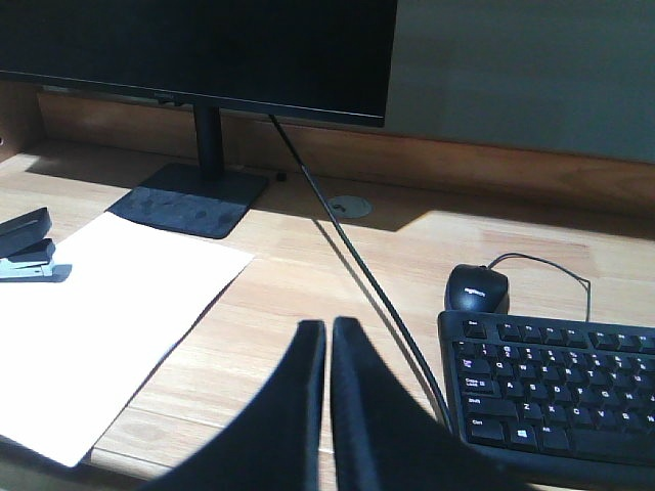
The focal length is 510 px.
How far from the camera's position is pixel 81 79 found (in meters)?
0.634

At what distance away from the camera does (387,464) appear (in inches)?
2.55

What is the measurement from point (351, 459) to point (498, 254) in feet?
1.930

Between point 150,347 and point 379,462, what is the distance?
1.467 ft

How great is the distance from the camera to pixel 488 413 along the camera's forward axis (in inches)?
15.58

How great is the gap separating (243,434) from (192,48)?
577 millimetres

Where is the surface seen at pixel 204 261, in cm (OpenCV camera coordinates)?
(-14.2, 3.5, 59.5)

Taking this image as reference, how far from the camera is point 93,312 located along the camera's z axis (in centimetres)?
50.7

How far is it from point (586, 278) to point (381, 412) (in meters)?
0.598

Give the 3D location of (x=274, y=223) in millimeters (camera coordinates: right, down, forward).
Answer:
(-69, -11, 679)

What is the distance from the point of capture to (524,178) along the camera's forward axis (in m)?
0.737

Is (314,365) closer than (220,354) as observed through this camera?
Yes

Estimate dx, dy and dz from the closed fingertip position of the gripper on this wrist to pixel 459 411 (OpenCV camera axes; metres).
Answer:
(0.103, 0.111, 0.280)

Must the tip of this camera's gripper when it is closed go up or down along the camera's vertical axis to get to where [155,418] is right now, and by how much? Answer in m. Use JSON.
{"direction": "down", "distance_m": 0.120}

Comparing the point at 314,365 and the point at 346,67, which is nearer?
the point at 314,365

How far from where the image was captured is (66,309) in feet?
1.663

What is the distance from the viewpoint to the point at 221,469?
0.062 meters

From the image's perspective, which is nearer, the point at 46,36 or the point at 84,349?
the point at 84,349

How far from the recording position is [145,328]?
49.3cm

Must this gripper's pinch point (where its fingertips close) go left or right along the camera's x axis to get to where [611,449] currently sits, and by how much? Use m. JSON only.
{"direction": "right", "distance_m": 0.208}

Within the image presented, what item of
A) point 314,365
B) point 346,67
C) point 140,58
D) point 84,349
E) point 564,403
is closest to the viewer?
point 314,365

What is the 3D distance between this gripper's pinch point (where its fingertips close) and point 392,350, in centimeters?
38.4

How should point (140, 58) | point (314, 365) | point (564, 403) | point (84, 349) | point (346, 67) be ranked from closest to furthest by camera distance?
point (314, 365) < point (564, 403) < point (84, 349) < point (346, 67) < point (140, 58)

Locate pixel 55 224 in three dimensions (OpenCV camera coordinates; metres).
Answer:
(-0.347, -0.009, 0.659)

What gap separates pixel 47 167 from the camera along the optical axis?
807 millimetres

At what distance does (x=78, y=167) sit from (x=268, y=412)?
837 mm

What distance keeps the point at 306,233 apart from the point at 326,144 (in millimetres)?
185
